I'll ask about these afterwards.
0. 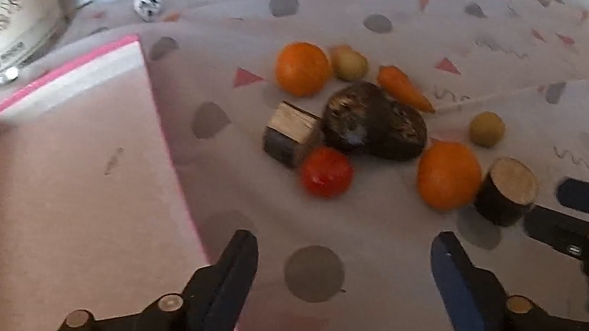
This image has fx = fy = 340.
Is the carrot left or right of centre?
Right

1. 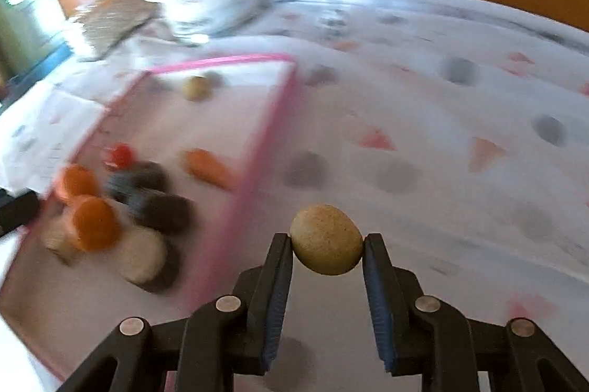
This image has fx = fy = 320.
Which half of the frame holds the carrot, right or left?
Left

